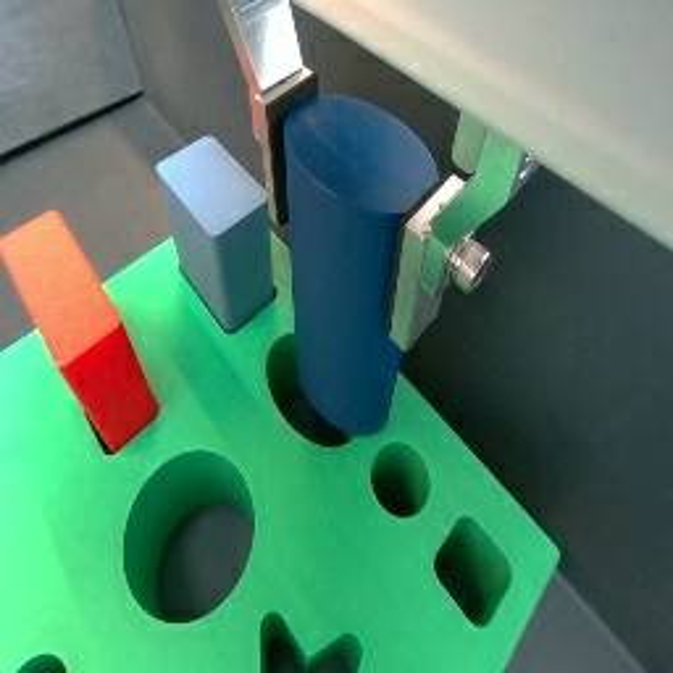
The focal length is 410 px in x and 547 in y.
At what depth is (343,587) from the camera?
162mm

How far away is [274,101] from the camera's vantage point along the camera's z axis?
0.479 ft

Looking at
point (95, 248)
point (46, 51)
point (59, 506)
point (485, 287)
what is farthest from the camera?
point (46, 51)

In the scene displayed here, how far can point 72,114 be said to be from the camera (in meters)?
0.363

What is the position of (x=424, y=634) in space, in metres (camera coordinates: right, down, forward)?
(0.037, 0.086, 0.156)

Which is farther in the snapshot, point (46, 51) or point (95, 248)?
point (46, 51)

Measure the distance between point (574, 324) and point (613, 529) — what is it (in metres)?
0.078

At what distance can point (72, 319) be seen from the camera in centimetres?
15.0

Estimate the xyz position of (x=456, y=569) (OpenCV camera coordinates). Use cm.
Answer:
(6.4, 8.8, 20.6)

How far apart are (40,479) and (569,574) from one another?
0.257m

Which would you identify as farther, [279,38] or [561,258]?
[561,258]

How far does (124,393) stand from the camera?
169 mm

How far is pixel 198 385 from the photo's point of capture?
7.85 inches

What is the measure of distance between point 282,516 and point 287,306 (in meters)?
0.086

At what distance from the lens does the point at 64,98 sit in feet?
1.180

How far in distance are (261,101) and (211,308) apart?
0.095 meters

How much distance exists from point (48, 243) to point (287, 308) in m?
0.110

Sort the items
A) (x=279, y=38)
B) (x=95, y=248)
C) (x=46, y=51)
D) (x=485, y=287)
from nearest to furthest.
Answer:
(x=279, y=38) < (x=485, y=287) < (x=95, y=248) < (x=46, y=51)

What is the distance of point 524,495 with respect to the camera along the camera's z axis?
0.728 ft

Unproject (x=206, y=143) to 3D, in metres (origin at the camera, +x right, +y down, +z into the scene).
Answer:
(-0.061, -0.072, 0.203)

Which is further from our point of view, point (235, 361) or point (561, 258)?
point (235, 361)

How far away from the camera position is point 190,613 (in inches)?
7.78
